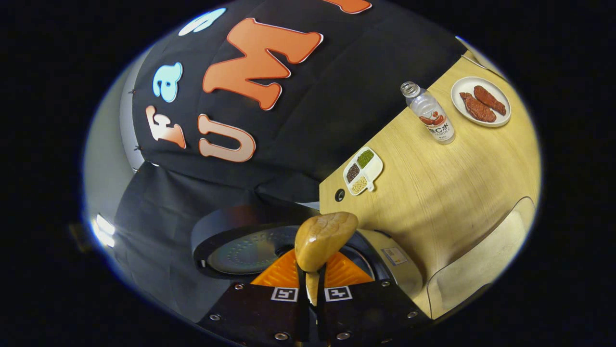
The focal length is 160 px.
- Estimate the distance between the camera and the point at column 284, row 102. Answer in centimeters.
- 51.0 centimetres
- The point at column 360, row 271 and the point at column 340, row 142: which of them is farther from the lens?
- The point at column 340, row 142
- Estimate how far from the lens the point at column 221, row 168 is. Answer in centimeters.
- 91.5 centimetres
- how far the point at column 268, row 99 from the point at column 284, row 102
Answer in centimeters.
- 6.2 centimetres
- Can you tell if the point at column 199, row 209 is closer to the camera than the point at column 406, row 215?
- No
- From this vantage point, how far off is the point at column 268, row 99? Answer in centimeters.
- 49.2 centimetres
- Using depth, how far is the point at column 221, row 168 from the point at column 199, row 209? Answer in centimeters.
- 35.1 centimetres
